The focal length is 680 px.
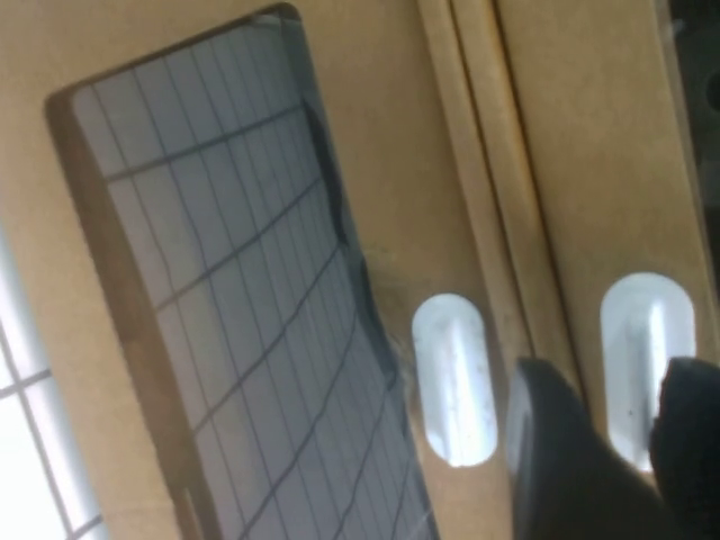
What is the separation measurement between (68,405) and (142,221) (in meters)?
0.059

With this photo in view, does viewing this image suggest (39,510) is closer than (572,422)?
No

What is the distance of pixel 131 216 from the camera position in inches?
7.11

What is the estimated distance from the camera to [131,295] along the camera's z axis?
0.183 meters

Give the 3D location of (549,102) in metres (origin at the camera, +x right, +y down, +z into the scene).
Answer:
(0.038, -0.033, 0.130)

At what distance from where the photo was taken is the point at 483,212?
0.453ft

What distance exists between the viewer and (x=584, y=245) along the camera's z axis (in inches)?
5.23

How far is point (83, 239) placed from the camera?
0.588 feet

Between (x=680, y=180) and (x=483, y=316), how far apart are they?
0.046 metres

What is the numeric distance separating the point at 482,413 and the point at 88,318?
0.108 meters

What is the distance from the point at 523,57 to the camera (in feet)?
0.425

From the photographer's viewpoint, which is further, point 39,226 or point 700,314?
point 39,226

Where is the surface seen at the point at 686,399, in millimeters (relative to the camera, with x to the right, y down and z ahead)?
(53, 19, 109)

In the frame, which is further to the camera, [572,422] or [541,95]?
[541,95]

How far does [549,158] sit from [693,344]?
43 millimetres

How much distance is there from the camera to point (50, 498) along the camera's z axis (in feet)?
0.646

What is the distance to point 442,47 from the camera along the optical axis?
13.3 cm
